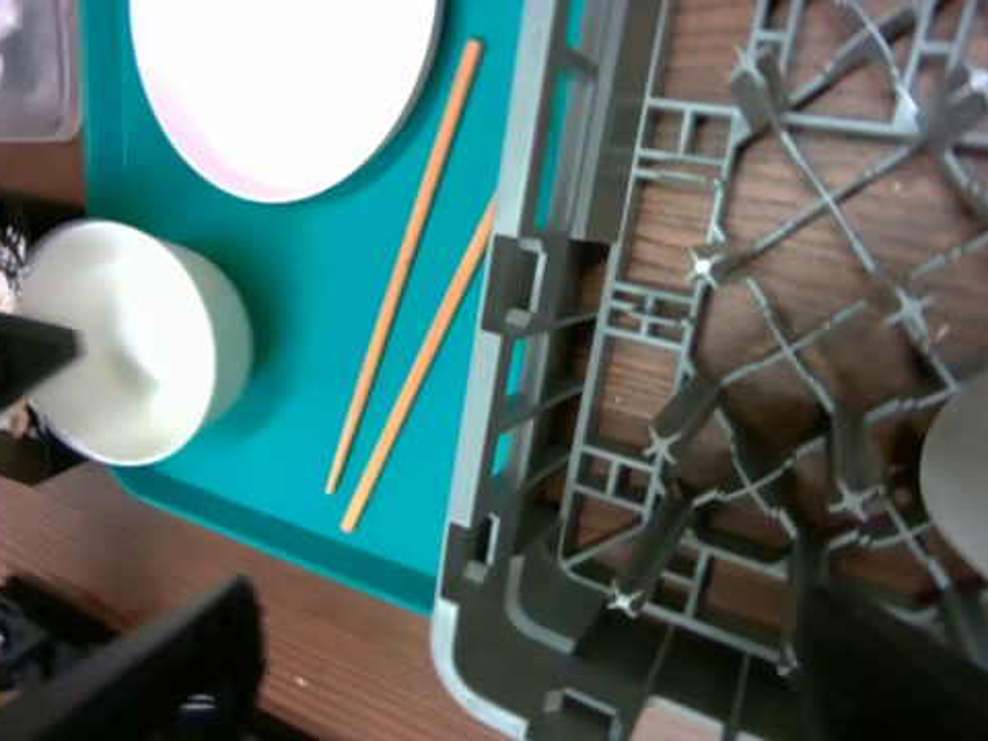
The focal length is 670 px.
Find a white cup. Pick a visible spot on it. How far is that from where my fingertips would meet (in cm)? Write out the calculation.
Where the fingertips would meet: at (525, 613), depth: about 9.5 cm
White cup: at (124, 287), depth: about 35.9 cm
Ahead = object depth - fingertip depth = 35.9 - 9.5 = 26.4 cm
Right of the fingertips: about -21.7 cm
Down from the fingertips: about -7.9 cm
Distance = sqrt(ahead^2 + right^2 + down^2) = sqrt(26.4^2 + (-21.7)^2 + (-7.9)^2) = 35.1 cm
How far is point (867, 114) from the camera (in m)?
0.234
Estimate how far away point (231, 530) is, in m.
0.387
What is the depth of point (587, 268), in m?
0.276
